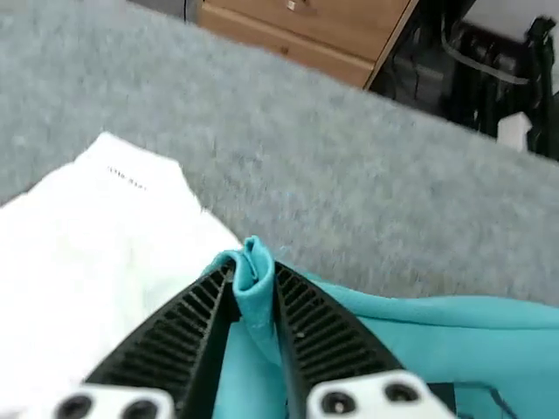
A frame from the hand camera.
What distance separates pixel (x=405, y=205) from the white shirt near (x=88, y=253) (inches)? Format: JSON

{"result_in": 7.9}

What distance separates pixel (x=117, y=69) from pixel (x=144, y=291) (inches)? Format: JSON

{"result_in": 6.6}

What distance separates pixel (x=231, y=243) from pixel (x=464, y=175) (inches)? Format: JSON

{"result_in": 6.8}

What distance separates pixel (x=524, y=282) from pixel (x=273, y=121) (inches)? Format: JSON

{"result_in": 7.7}

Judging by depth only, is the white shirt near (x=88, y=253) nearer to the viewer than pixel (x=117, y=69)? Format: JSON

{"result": true}

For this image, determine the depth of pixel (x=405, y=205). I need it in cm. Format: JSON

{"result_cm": 26.6}

